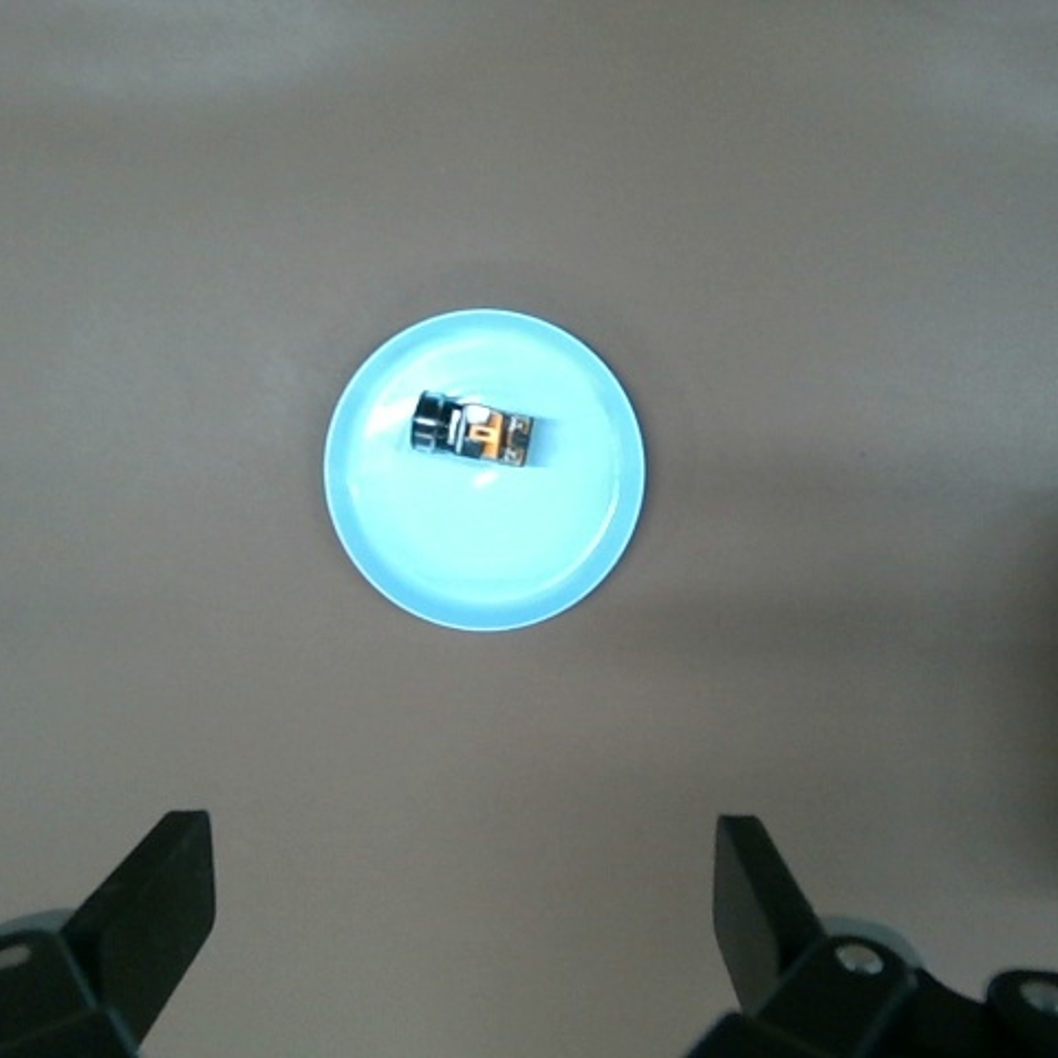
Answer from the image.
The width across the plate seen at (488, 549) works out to 7.4in.
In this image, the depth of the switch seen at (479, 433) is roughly 18.8in.
